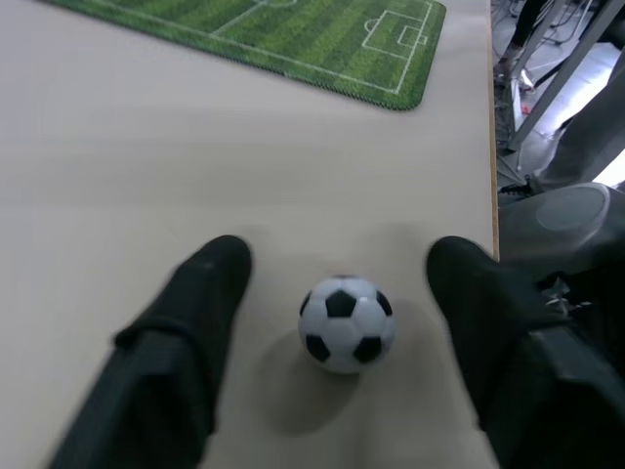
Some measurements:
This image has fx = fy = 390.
Camera-to-spot at pixel (x=286, y=299) range? Round it.
roughly 10 centimetres
Estimate how far from the lens the spot at pixel (x=458, y=227) is. Round it.
roughly 13 centimetres
At what distance from the camera does the spot at pixel (x=355, y=125) appear? Round it.
roughly 17 centimetres
For this image, is the camera closer to the spot at pixel (x=353, y=46) or not, when compared with the spot at pixel (x=405, y=104)?
no
Distance from camera to the spot at pixel (x=18, y=423): does it exceed 3 centimetres?
yes
Could you estimate how far the spot at pixel (x=486, y=271) is from the camera? Round it.
roughly 8 centimetres
